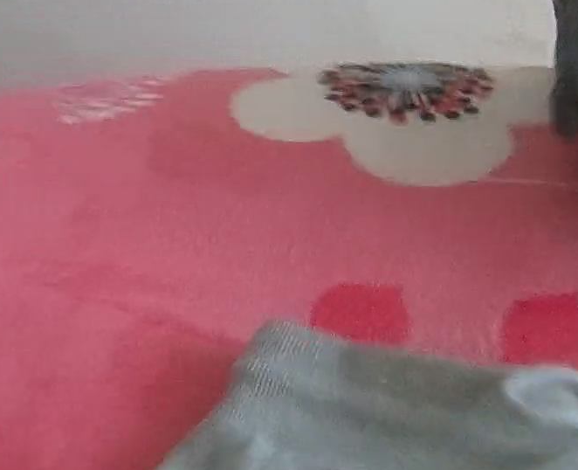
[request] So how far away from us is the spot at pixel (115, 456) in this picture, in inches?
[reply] 9.6 inches, roughly.
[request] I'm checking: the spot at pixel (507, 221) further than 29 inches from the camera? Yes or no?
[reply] no
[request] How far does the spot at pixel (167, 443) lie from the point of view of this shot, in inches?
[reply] 9.7 inches, roughly.
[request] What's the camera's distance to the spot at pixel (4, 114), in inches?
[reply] It's about 20.1 inches away.
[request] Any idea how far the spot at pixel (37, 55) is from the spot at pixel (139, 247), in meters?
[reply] It comes to 1.119 meters.
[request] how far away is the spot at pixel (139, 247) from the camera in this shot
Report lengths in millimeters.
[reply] About 343 millimeters.
